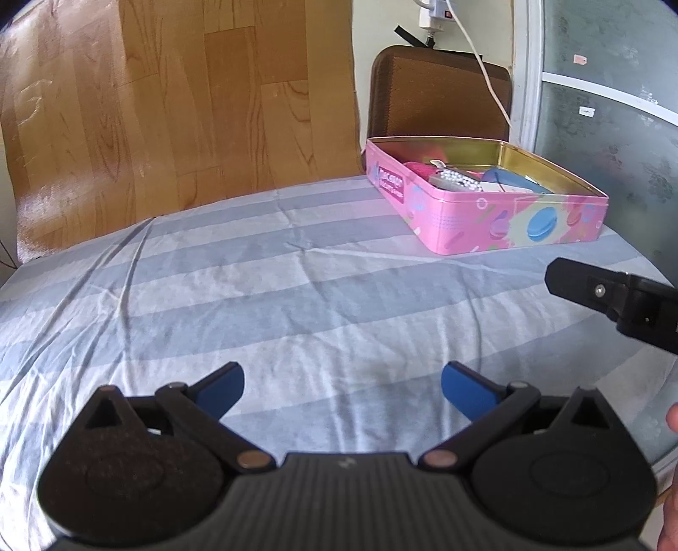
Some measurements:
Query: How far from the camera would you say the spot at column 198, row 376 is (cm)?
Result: about 20.4 centimeters
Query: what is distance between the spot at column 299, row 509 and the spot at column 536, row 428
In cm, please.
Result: about 7.6 centimeters
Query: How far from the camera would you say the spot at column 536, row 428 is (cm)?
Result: about 7.9 centimeters
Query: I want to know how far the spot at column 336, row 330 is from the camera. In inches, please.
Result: about 9.4 inches
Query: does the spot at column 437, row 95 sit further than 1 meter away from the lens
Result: no
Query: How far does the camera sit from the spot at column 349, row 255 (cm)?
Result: about 32.0 centimeters
